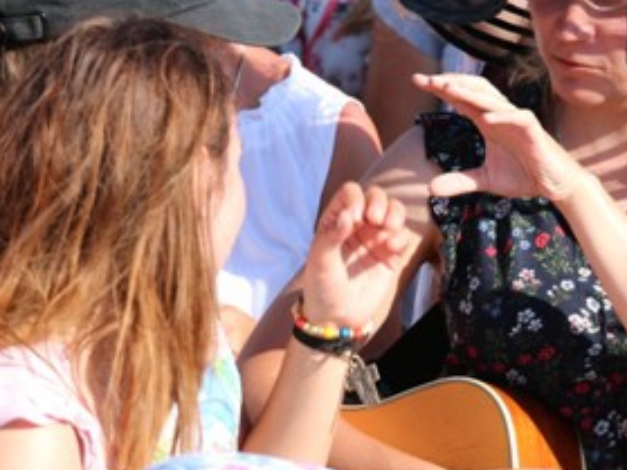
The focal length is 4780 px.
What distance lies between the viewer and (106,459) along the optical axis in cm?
512

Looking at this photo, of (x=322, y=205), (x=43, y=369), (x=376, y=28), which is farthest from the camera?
(x=376, y=28)

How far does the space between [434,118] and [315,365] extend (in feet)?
3.64

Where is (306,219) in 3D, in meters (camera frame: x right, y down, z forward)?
(-0.01, -0.03, 8.26)

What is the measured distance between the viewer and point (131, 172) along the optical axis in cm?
520

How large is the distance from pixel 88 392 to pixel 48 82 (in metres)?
0.40

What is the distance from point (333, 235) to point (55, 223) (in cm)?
80

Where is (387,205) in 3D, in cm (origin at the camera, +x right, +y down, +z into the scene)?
(9, -4, 591)

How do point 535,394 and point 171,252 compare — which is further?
point 535,394

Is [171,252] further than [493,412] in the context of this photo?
No

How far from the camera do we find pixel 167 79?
209 inches

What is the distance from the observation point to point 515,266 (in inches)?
263

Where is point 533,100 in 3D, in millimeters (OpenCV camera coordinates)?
(332, -203, 7210)

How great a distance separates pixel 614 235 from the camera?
6278 millimetres

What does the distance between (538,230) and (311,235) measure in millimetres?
1561

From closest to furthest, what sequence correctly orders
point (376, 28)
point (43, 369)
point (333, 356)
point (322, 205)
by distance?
point (43, 369)
point (333, 356)
point (322, 205)
point (376, 28)

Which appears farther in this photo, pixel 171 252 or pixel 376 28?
pixel 376 28

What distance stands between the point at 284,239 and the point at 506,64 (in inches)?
34.9

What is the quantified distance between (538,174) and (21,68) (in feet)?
2.72

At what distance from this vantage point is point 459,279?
22.3 feet

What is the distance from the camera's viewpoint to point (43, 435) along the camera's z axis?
16.2 feet

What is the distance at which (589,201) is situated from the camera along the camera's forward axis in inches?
247

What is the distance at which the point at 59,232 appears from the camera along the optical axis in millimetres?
5209
